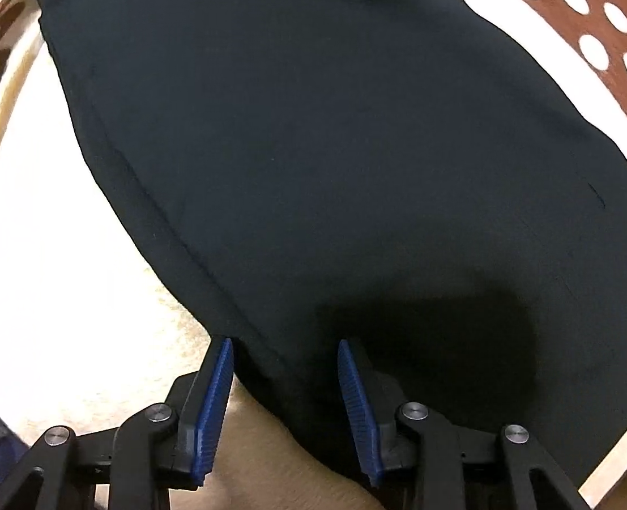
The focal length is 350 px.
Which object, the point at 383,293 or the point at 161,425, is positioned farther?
the point at 383,293

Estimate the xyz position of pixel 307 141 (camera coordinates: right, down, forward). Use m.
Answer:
(-0.002, -0.044, 0.131)

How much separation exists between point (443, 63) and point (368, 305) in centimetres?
11.3

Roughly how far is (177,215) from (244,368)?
6.5 centimetres

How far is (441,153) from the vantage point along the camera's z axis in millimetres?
128

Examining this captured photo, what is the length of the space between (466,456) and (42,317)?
183mm

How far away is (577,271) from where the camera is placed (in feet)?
0.388

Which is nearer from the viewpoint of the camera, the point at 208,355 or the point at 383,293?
the point at 208,355

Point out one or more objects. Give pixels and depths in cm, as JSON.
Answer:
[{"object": "pants", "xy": [341, 117], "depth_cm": 13.2}]

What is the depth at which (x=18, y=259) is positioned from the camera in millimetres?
135

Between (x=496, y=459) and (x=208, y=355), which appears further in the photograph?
(x=208, y=355)

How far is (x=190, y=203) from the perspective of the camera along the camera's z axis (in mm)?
130

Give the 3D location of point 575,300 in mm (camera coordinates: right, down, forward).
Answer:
(112, 19, 117)

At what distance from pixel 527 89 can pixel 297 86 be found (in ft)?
0.362

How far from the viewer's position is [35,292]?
0.436ft

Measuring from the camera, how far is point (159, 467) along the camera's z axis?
0.060 m

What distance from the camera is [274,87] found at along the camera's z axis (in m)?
0.135

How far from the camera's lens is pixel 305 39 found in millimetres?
137
